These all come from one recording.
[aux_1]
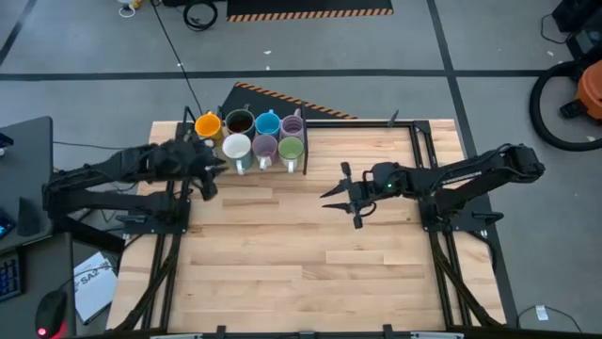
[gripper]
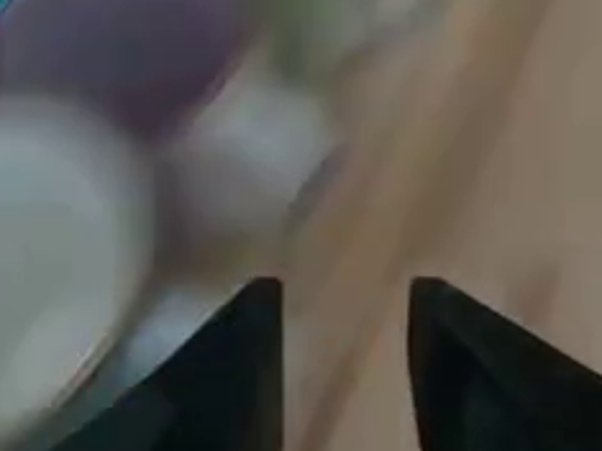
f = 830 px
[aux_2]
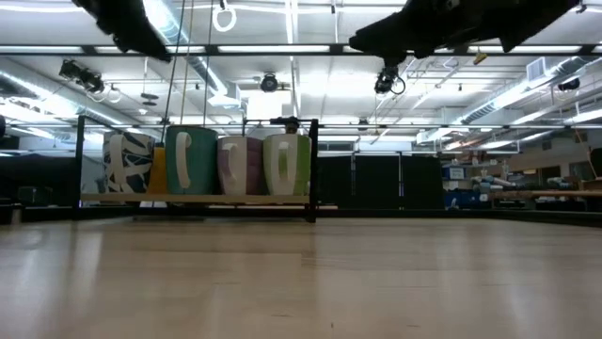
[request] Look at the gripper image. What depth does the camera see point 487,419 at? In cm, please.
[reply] 7.8 cm.
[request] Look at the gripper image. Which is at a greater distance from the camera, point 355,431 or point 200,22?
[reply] Point 355,431.
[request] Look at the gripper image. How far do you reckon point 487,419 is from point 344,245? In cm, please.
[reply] 29.3 cm.
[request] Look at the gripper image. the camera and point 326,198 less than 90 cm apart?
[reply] Yes.
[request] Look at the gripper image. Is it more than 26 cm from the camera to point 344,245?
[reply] Yes.
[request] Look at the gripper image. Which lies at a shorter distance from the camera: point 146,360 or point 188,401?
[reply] Point 188,401.
